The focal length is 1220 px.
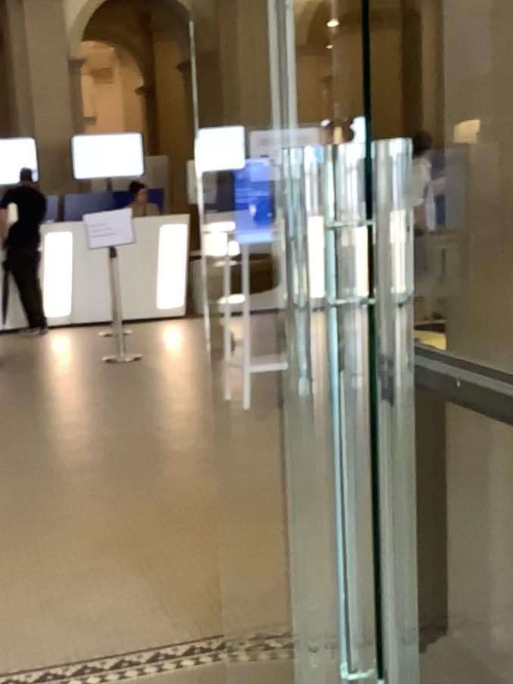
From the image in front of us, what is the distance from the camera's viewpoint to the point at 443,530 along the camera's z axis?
10.6 ft

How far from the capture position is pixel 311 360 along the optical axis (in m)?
2.03

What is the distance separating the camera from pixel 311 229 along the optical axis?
6.58 ft

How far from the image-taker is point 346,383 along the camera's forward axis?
6.62ft

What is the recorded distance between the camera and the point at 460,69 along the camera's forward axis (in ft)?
9.66

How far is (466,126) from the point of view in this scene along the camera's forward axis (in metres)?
2.93
